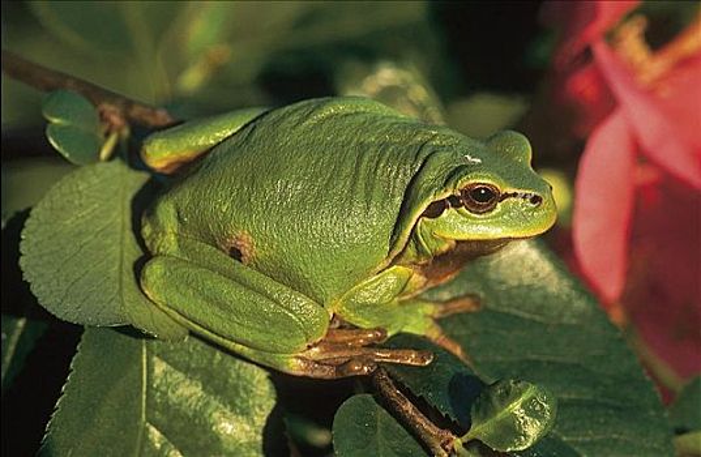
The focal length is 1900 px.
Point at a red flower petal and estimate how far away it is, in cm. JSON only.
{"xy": [605, 206], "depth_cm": 22.3}
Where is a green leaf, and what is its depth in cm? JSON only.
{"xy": [90, 251], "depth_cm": 18.9}
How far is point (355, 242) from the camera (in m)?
0.183
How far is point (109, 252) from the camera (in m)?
0.189
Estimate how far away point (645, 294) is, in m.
0.241
